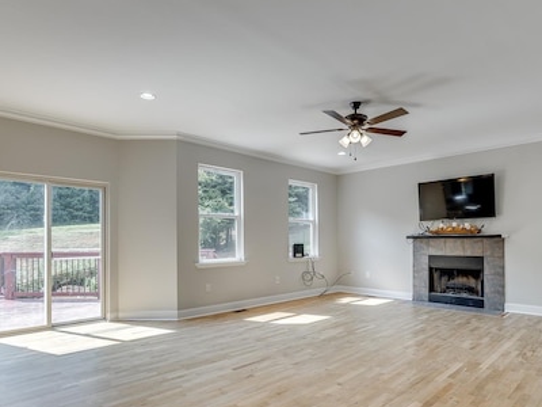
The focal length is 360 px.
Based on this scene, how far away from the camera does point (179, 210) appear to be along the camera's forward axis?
5.40 meters

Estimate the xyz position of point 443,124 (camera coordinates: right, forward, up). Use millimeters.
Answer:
(2326, 5012, 1043)

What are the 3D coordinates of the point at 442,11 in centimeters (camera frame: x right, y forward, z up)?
(117, 261, 129)

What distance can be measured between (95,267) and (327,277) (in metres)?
4.66

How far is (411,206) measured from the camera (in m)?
6.94

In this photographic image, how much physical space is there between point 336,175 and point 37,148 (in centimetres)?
569

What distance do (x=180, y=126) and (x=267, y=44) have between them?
8.16 ft

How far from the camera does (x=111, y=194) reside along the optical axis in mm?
5336

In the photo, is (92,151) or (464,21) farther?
(92,151)

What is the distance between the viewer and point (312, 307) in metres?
6.15

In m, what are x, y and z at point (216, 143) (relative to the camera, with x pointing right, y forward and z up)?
(-0.88, 5.90, 0.93)

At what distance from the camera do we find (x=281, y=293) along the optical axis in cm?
681

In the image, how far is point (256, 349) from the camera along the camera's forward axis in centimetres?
376

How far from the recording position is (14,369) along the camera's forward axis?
3.18 meters

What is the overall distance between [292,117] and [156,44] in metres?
2.08

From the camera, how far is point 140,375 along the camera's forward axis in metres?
3.04

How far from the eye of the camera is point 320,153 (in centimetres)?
667

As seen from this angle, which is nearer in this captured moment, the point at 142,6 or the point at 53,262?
the point at 142,6

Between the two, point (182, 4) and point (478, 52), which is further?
point (478, 52)

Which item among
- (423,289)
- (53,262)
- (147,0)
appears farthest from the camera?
(423,289)

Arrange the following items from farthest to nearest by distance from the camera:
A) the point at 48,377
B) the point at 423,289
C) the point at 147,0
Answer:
the point at 423,289 > the point at 48,377 > the point at 147,0

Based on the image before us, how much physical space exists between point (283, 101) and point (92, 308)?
3894 mm

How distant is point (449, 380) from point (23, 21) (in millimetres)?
4257
